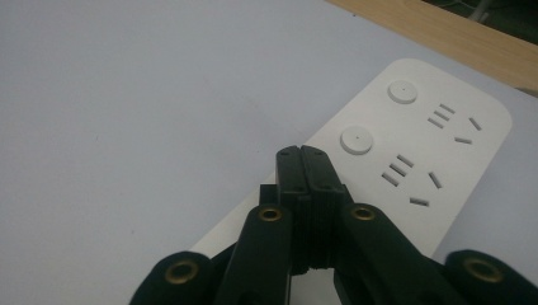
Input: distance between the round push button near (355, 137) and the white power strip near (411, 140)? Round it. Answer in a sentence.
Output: As the crow flies, the round push button near (355, 137) to the white power strip near (411, 140) is 3 cm.
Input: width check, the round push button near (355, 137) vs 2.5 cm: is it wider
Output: no
